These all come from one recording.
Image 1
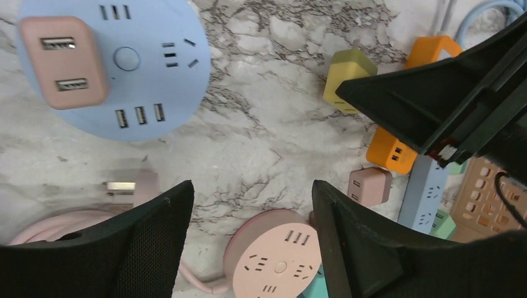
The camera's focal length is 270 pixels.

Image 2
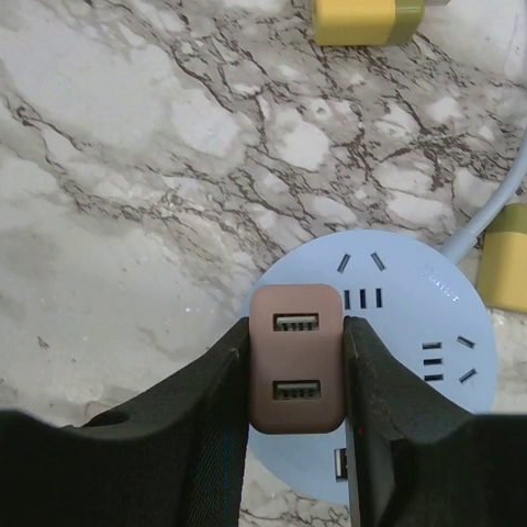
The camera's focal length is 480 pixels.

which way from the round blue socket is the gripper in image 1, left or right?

right

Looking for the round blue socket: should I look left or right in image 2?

right

